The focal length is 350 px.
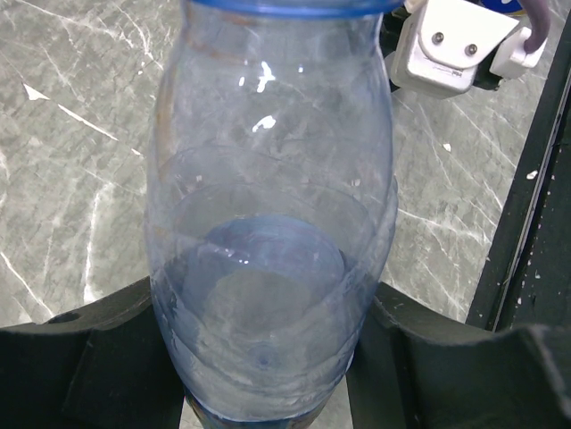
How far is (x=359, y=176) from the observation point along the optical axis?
12.84 inches

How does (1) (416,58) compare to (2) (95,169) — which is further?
(2) (95,169)

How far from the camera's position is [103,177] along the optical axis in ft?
0.936

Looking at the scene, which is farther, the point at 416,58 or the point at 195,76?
the point at 195,76

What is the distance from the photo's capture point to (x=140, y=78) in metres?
0.323

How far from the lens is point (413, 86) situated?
0.205 m

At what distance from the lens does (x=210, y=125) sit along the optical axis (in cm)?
32.0

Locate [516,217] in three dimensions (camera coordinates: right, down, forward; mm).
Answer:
(225, 1, 336)

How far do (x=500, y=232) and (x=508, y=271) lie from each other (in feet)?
0.120

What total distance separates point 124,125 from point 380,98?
0.244 meters

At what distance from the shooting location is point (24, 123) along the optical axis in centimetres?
29.1

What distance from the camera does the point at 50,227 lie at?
26.6 cm

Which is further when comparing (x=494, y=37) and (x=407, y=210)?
(x=407, y=210)

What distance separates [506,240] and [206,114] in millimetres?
304

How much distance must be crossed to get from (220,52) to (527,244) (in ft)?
1.131

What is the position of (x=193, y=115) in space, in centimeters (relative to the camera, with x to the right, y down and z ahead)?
(-8.4, -9.3, 32.2)

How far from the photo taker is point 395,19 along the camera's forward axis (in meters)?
0.234
